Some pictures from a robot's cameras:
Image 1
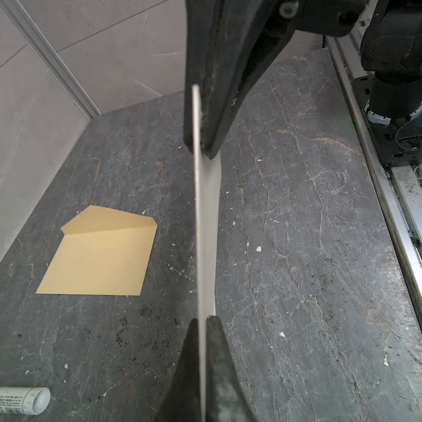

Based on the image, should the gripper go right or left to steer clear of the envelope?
Right.
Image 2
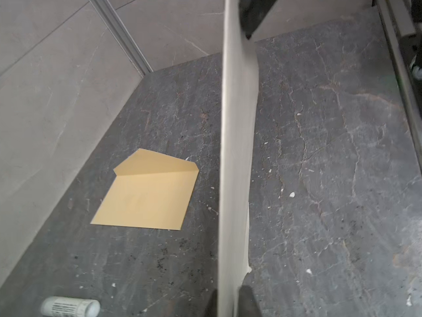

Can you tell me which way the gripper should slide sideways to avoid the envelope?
Right.
